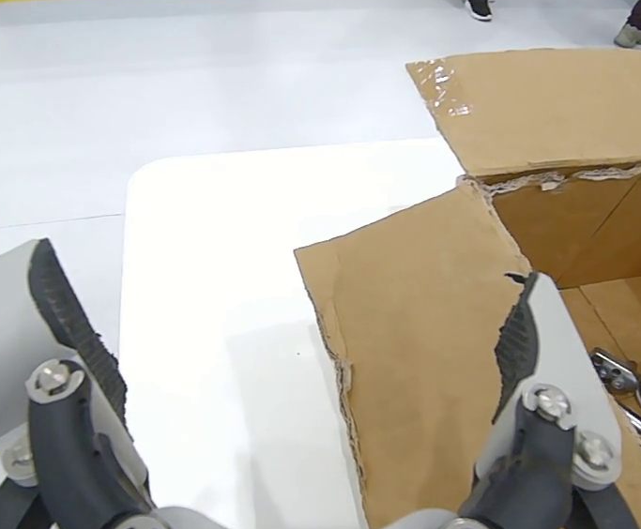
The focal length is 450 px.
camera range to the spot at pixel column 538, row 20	2.587 meters.
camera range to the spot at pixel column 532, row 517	0.067 meters.
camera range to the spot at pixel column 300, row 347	0.380 meters.
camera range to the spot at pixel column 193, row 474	0.311 meters.
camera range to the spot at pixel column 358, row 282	0.268 meters.
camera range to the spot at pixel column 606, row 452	0.082 meters.
